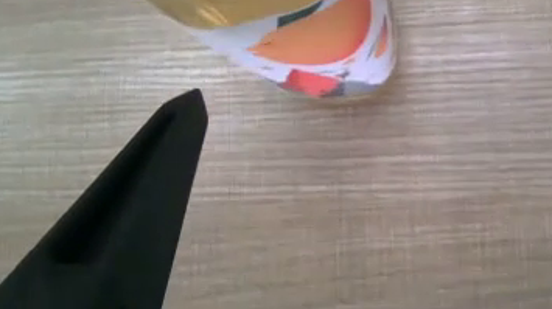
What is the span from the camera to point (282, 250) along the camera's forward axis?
24.9cm

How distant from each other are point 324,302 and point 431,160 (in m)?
0.083

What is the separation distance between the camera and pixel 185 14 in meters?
0.124

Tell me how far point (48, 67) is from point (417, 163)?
21.3 cm

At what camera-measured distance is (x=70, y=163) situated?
0.962ft

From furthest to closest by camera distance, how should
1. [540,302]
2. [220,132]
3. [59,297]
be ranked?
[220,132] → [540,302] → [59,297]

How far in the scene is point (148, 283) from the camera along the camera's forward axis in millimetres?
95

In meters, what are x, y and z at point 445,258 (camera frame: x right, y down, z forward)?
(0.077, 0.048, 0.224)

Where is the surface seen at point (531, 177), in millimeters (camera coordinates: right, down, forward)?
(115, 11, 215)

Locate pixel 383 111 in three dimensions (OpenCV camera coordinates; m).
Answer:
(0.052, -0.021, 0.241)

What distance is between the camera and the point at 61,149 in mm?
296

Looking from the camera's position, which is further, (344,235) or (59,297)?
(344,235)

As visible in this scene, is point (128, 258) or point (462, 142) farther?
point (462, 142)

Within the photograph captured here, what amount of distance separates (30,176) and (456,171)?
0.227 meters

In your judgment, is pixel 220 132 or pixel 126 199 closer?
pixel 126 199

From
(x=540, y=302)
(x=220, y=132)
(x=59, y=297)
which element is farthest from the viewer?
(x=220, y=132)

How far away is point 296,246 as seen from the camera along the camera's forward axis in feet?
0.811

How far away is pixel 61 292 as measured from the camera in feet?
0.257

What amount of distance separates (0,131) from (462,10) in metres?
0.260

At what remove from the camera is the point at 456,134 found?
9.00 inches

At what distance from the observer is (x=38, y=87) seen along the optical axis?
307 mm

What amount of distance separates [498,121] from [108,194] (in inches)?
7.31

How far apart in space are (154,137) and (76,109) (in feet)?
0.688
